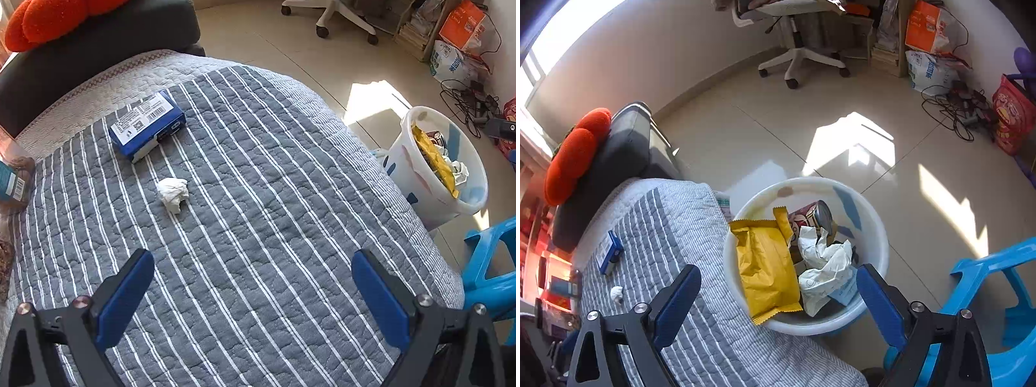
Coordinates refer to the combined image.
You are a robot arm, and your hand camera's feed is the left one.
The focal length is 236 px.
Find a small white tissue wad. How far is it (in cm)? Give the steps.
Position in the image: (173, 193)
Opposite edges: (171, 177), (175, 215)
Apparent span = √((175 − 171)² + (215 − 177)²) = 38 px
True span ≈ 3.9 cm
Depth = focal length × true span / apparent span = 236 × 3.9 / 38 = 24.2 cm
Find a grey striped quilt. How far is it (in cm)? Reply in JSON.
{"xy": [246, 234], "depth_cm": 23.3}
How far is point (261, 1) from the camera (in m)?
1.222
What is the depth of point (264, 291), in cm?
20.6
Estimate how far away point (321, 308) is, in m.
0.198
